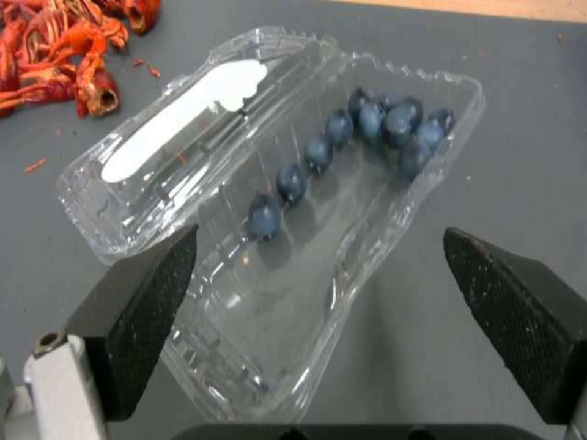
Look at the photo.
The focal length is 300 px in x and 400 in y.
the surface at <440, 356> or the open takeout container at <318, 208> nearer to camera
the surface at <440, 356>
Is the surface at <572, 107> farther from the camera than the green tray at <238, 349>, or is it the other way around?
not in view
